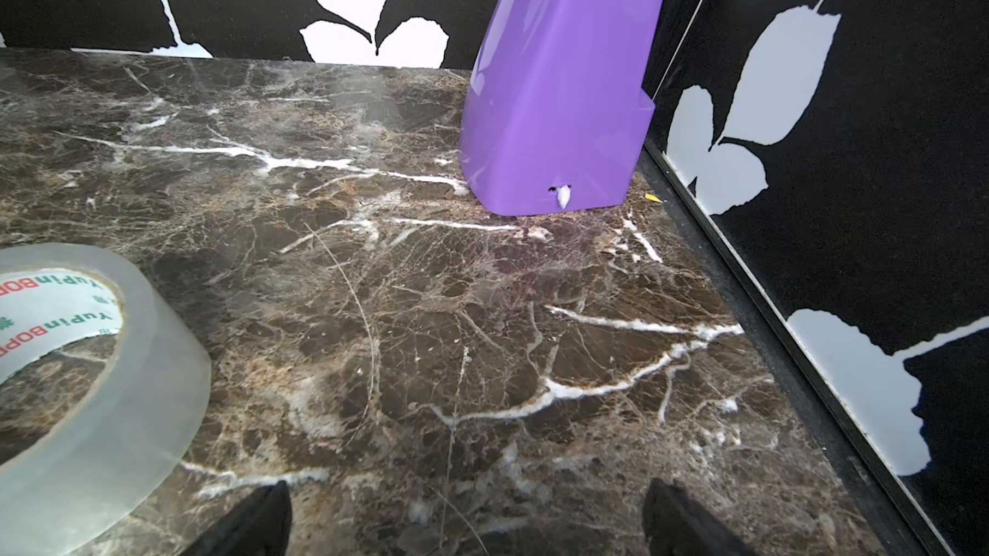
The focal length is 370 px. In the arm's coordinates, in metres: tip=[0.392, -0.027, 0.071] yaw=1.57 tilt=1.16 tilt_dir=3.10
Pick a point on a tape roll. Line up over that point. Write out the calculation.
Tape roll: pixel (33, 298)
Going straight down, the gripper lands at: (448, 538)
Gap right in the picture: about -0.172 m
Gap up in the picture: about 0.069 m
Picture right, in the arm's axes = (cos(yaw), sin(yaw)) = (cos(1.57), sin(1.57)) = (0.001, 1.000)
Picture up, in the arm's axes = (-sin(yaw), cos(yaw)) = (-1.000, 0.001)
Move = gap right * picture right + gap up * picture up = -0.172 * (0.001, 1.000) + 0.069 * (-1.000, 0.001) = (-0.069, -0.172) m
New position = tip + move = (0.392, -0.027) + (-0.069, -0.172) = (0.323, -0.199) m
Length of the move = sqrt((-0.069)^2 + (-0.172)^2) = 0.185 m
Lined up before moving (within 0.02 m)? 0.185 >= 0.02, so no
